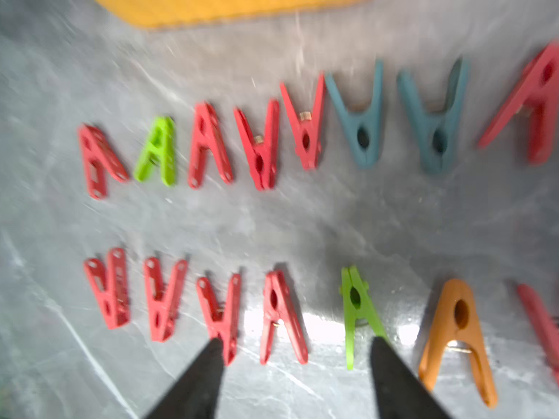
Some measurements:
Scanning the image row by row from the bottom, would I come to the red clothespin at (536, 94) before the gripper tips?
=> no
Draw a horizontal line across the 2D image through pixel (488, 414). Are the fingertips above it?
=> yes
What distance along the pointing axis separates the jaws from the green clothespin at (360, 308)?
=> ~4.1 centimeters
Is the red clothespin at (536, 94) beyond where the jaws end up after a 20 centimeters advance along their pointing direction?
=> no
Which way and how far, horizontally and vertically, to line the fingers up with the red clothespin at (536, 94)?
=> 12.4 centimeters right, then 8.3 centimeters up
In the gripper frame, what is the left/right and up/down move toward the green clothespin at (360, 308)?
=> 4.1 centimeters right, then 2.3 centimeters down
